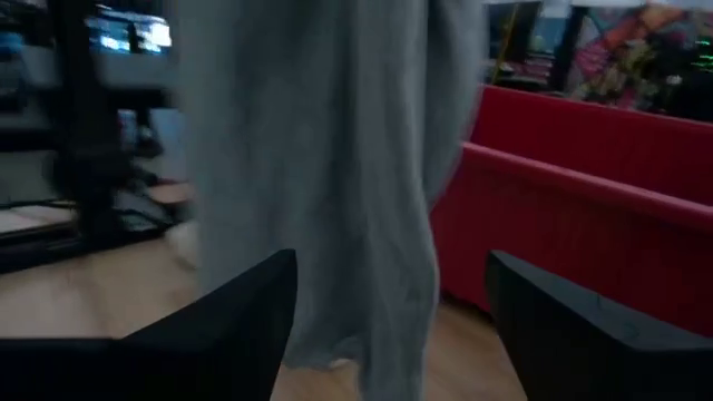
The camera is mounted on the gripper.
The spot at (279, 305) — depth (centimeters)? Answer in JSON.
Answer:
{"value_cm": 8.9}
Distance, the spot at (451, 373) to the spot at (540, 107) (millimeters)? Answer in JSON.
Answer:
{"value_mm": 528}
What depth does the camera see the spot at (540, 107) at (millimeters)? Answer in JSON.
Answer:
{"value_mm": 683}
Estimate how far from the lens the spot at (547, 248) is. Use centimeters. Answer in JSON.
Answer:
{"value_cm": 37.5}
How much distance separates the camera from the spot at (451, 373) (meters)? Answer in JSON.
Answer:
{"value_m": 0.396}
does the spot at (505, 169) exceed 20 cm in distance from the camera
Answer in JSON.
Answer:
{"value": true}
